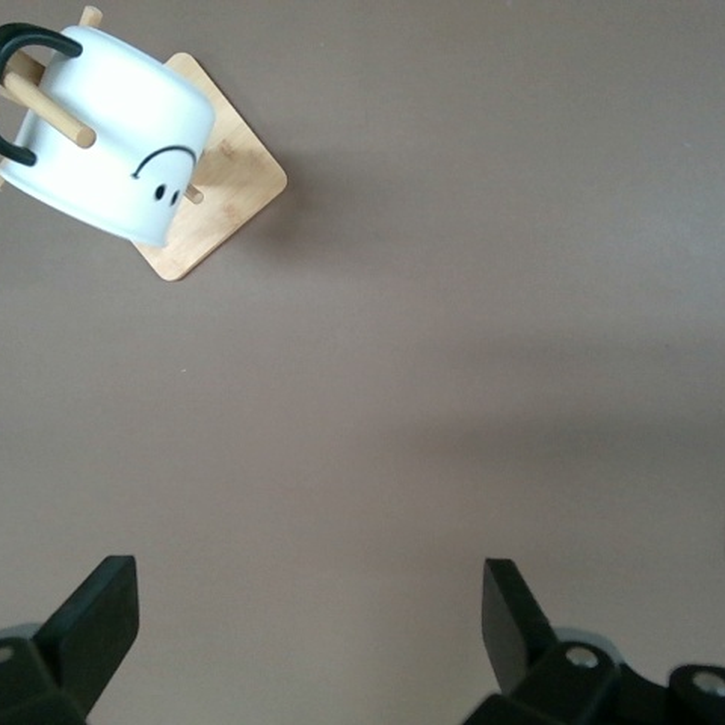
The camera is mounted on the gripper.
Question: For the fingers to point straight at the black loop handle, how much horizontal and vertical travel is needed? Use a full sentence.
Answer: You point straight at the black loop handle after moving 0.139 m to the left and 0.201 m up.

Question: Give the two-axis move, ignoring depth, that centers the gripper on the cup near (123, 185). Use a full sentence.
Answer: In its own frame, the gripper should go toward the cup by 0.103 m to the left and 0.143 m up.

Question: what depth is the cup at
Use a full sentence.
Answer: The cup lies at roughly 0.293 m from the camera.

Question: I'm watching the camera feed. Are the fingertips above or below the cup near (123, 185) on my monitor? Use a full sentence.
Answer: The fingertips appear below the cup near (123, 185) in the camera image.

